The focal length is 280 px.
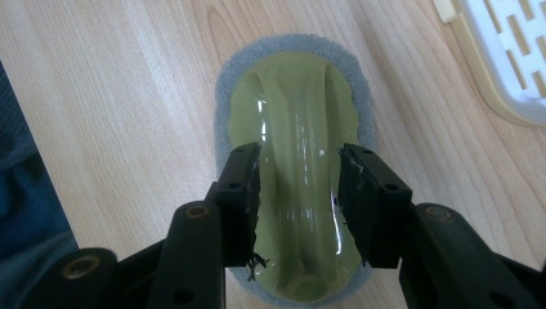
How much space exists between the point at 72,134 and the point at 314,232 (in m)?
0.147

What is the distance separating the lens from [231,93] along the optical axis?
135 mm

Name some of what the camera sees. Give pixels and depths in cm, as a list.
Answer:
- rack (514, 58): 14.5 cm
- scrubber (292, 129): 11.5 cm

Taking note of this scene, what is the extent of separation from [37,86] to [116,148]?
2.31 inches

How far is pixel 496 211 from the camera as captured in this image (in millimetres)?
159

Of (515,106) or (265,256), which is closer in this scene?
(265,256)

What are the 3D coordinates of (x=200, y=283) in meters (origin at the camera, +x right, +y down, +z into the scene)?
(-0.013, 0.023, 0.050)

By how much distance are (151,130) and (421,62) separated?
15.9cm

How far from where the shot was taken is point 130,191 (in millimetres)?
161

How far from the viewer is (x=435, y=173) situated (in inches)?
6.26

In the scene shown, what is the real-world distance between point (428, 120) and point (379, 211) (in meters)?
0.109

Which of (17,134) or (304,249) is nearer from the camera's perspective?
(304,249)

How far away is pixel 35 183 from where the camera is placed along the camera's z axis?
212 mm

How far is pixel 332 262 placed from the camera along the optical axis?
121 millimetres

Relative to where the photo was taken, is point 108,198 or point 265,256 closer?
point 265,256

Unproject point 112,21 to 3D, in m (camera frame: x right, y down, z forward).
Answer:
(-0.092, -0.077, 0.160)

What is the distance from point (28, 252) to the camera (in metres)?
0.210

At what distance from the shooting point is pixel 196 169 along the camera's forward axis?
16.0 cm
